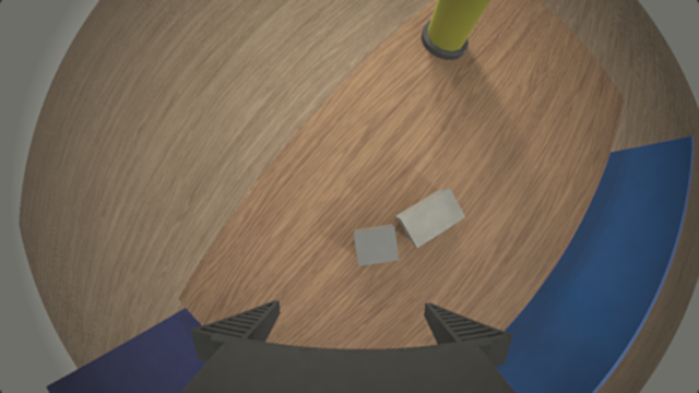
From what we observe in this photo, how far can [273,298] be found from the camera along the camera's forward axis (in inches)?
15.98

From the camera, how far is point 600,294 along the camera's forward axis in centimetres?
33.1

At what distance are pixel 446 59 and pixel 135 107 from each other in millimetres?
1820

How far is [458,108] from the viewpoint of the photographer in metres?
0.38

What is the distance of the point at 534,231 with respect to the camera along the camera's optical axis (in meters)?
0.37

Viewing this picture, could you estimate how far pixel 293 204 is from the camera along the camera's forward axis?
1.324 feet

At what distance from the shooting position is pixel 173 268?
112.0 centimetres

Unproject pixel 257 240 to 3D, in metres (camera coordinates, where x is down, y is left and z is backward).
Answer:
(0.077, 0.161, -0.408)

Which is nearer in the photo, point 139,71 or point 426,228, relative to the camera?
point 426,228

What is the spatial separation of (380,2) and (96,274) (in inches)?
109.97

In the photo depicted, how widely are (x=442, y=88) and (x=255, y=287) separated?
1.600 ft

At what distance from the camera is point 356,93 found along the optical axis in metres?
0.40

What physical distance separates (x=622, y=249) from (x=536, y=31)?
22.18 inches

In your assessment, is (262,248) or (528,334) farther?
(528,334)

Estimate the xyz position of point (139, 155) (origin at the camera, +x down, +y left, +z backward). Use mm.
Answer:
(-255, 1311, -1146)

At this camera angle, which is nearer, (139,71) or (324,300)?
(324,300)

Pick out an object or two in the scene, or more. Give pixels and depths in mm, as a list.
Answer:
- block (376, 245): 347 mm

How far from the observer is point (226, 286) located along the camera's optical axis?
16.26 inches
